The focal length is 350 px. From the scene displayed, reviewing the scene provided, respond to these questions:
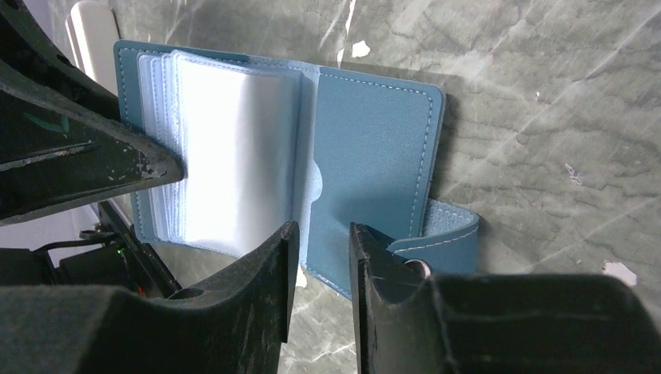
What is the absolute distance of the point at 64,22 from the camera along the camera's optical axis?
16.31 inches

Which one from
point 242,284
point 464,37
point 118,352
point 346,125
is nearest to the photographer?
point 118,352

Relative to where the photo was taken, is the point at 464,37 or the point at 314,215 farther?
the point at 314,215

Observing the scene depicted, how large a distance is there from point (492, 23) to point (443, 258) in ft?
0.26

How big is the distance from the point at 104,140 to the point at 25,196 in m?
0.04

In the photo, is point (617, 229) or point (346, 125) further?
point (346, 125)

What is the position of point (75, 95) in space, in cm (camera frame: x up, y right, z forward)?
(4.5, -12.5, 17.0)

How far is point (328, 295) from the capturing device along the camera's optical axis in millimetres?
182

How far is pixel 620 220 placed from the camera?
9.1 cm

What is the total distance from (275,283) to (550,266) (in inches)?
3.31

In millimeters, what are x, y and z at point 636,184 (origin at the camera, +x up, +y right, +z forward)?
(1, 79, 87)

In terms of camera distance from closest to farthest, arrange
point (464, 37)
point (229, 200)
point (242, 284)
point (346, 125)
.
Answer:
point (242, 284) < point (464, 37) < point (346, 125) < point (229, 200)

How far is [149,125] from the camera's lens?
0.525 ft

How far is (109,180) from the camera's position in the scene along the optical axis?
0.16 meters

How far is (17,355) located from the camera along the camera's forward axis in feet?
0.10

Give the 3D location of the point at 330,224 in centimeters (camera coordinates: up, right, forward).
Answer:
(-1.7, 0.0, 15.9)

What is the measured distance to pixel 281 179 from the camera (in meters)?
0.16

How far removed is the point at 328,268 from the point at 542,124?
0.357ft

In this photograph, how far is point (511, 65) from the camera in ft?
0.33

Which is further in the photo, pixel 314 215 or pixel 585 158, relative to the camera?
pixel 314 215

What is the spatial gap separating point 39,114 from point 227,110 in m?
0.08

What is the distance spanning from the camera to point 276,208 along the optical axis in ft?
0.55

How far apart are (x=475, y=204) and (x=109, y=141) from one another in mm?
155
